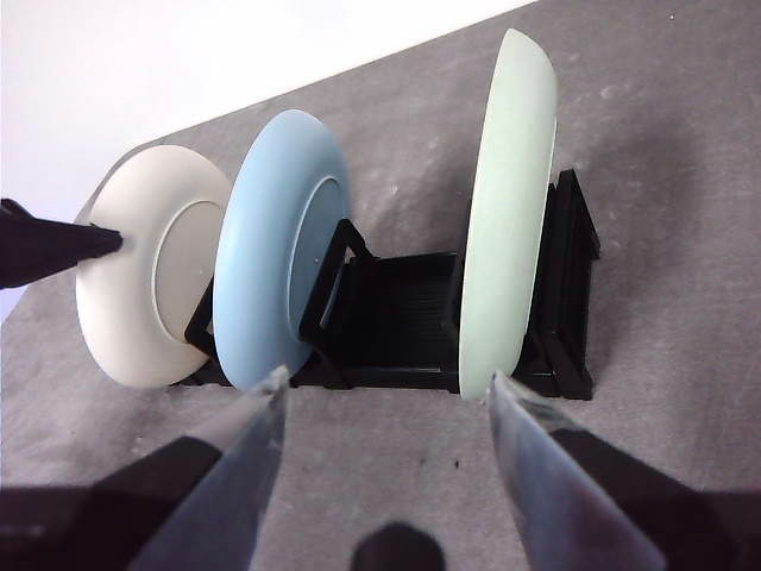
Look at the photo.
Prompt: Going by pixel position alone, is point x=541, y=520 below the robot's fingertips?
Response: yes

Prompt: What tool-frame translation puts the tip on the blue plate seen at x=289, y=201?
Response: 5.7 cm left, 0.5 cm up, 18.9 cm forward

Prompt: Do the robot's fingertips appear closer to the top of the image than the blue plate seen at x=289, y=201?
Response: no

